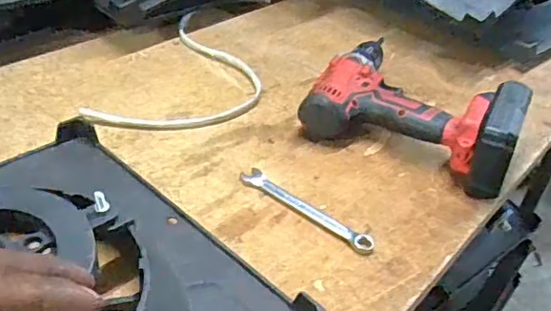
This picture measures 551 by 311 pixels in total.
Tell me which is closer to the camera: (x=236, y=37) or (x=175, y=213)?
(x=175, y=213)

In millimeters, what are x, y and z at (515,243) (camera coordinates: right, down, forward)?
(457, 168, 1064)

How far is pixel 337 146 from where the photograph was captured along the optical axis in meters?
0.558

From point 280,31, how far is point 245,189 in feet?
1.089

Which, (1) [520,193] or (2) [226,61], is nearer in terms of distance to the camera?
(2) [226,61]

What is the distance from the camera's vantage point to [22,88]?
1.959 feet

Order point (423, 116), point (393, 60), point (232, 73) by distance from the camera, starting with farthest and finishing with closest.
point (393, 60)
point (232, 73)
point (423, 116)

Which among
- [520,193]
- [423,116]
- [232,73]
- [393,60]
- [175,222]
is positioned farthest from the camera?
[520,193]

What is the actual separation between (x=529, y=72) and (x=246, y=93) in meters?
0.384

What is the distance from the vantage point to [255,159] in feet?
1.736

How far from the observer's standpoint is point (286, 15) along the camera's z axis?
2.641ft

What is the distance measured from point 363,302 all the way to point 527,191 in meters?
0.821

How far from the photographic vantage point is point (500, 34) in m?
0.770

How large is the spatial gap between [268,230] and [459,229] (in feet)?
0.533

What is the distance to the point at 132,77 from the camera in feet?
2.079

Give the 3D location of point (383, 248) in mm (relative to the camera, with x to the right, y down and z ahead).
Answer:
(88, 75, 452)

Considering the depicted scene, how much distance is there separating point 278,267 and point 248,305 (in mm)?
55

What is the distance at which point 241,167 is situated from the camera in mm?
518

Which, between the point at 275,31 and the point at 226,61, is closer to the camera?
the point at 226,61

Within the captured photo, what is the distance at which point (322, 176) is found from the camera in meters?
0.519

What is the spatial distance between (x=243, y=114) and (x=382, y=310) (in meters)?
0.267

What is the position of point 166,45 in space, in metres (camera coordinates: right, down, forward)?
(-0.137, -0.139, 0.702)

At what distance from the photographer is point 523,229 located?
3.597 ft
